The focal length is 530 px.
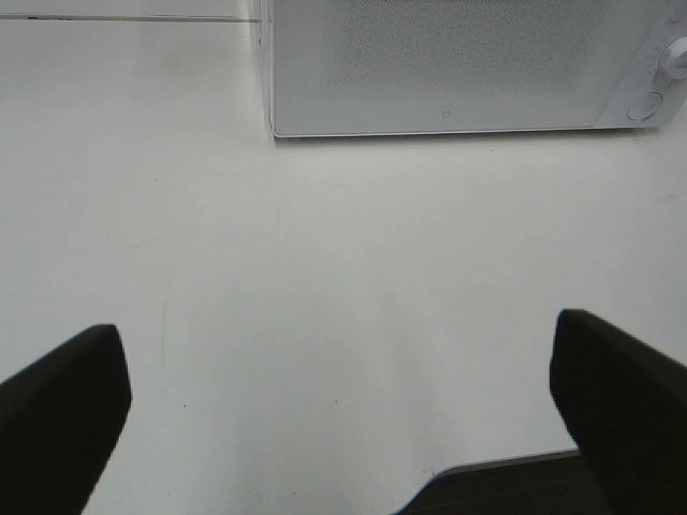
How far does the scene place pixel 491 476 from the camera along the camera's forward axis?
1.150 ft

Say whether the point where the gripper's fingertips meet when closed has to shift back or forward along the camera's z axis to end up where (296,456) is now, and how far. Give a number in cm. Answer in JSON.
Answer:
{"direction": "forward", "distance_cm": 22.6}

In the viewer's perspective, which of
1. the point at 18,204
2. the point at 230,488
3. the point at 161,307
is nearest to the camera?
the point at 230,488

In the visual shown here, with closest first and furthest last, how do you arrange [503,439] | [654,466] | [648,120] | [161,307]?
1. [654,466]
2. [503,439]
3. [161,307]
4. [648,120]

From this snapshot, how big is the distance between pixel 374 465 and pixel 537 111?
37.9 cm

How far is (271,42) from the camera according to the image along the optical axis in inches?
17.38

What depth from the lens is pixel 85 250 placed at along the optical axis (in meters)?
0.43

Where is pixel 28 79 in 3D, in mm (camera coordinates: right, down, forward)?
(-331, -163, 565)

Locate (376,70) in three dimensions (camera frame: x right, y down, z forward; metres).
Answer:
(0.031, -0.147, 0.475)

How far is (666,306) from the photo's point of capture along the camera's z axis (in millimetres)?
449

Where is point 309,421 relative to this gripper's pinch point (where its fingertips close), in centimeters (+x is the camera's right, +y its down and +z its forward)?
(-2.2, 9.6, 24.1)

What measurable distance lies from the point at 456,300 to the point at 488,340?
1.60 inches

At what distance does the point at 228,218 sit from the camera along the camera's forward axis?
0.47 m

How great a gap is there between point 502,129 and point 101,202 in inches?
15.60

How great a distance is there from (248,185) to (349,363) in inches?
7.85

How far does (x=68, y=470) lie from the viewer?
0.10m

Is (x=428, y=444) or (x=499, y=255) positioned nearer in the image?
(x=428, y=444)

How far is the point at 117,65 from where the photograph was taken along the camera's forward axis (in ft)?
1.95

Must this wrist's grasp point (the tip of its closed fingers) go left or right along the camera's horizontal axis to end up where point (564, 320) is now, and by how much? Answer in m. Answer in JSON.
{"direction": "right", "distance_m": 0.049}

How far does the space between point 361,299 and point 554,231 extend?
7.88 inches

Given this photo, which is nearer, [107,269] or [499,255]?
[107,269]

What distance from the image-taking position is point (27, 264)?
421mm

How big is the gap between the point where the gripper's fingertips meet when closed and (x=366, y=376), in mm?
275

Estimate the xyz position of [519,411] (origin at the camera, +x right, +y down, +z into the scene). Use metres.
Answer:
(0.126, 0.126, 0.380)

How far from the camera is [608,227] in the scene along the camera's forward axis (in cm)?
50.0

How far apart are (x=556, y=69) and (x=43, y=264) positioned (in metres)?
0.48

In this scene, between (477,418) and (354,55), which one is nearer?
(477,418)
